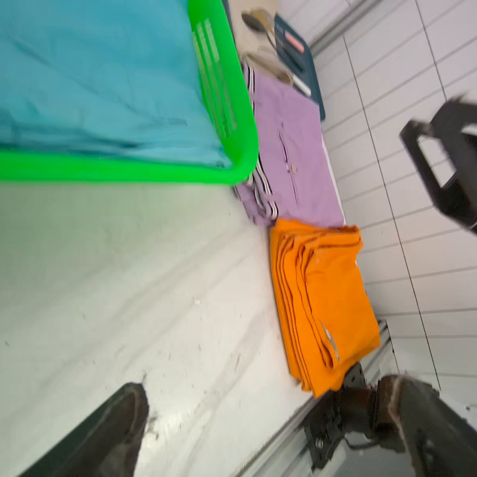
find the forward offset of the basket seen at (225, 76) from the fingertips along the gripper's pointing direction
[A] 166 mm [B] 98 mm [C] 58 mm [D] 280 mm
D
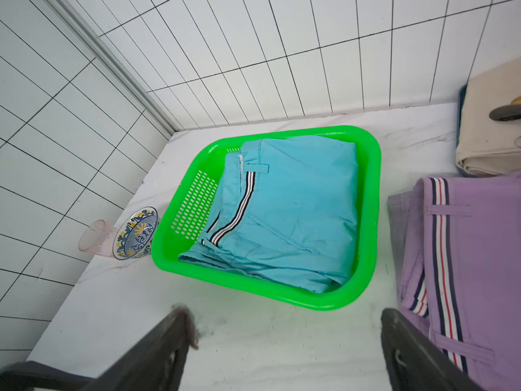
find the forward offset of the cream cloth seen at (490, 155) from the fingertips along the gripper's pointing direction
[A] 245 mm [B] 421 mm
A
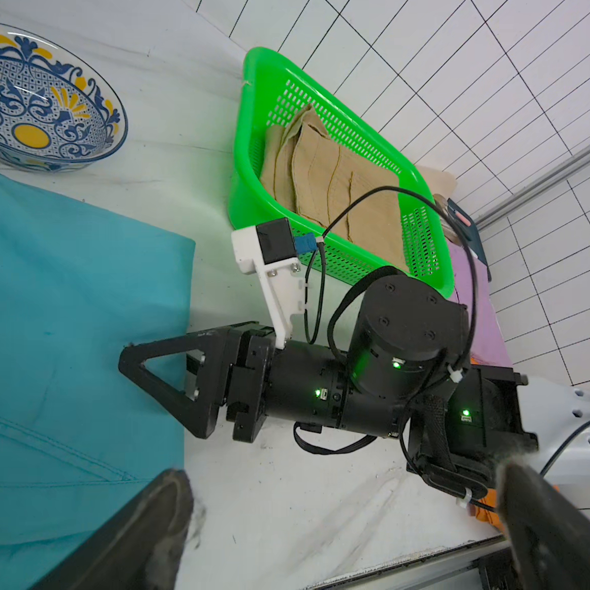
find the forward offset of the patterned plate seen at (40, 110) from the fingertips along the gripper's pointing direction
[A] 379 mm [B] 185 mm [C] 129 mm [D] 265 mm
D
